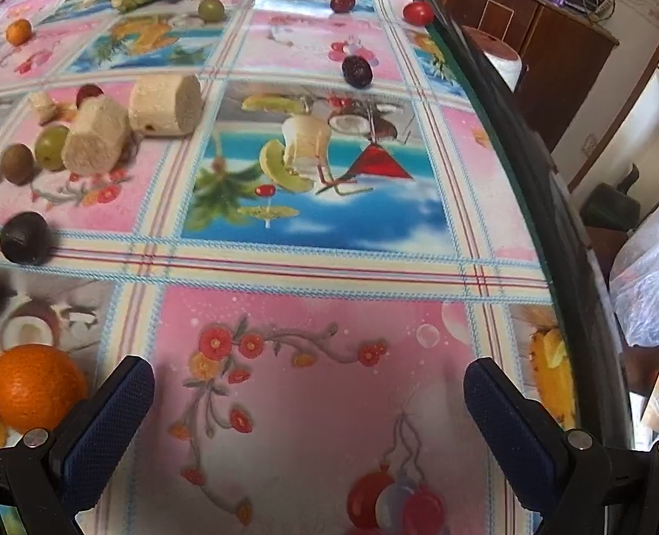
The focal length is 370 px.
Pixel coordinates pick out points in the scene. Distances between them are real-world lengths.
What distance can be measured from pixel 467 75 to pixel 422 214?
0.18 meters

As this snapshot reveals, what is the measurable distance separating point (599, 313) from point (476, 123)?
0.15 m

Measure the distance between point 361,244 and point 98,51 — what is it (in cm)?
27.3

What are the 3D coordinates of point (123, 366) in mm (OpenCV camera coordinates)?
(-60, 30, 94)

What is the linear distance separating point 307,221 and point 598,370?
15.6 cm

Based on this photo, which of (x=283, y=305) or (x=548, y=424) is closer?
(x=548, y=424)

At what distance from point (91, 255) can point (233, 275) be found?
0.07m

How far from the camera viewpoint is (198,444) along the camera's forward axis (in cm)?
10.6

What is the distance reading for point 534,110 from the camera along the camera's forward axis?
3.843 ft

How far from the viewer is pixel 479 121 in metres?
0.23

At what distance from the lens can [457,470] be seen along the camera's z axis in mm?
112

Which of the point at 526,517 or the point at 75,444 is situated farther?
the point at 526,517

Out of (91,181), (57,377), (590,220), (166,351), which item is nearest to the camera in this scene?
(57,377)

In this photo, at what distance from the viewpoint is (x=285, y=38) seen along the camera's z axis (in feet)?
0.84

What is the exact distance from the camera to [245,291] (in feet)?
0.45

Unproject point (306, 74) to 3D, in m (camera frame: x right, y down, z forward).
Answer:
(-0.014, -0.131, 0.227)

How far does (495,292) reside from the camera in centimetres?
15.5

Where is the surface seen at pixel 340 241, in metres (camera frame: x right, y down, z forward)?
(0.005, -0.011, 0.157)

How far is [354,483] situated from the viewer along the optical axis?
0.350 ft

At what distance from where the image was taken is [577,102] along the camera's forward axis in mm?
1130

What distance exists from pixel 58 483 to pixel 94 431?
1.8 cm

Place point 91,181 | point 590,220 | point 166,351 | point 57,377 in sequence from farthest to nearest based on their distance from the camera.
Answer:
1. point 590,220
2. point 91,181
3. point 166,351
4. point 57,377

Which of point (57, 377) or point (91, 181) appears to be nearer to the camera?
point (57, 377)
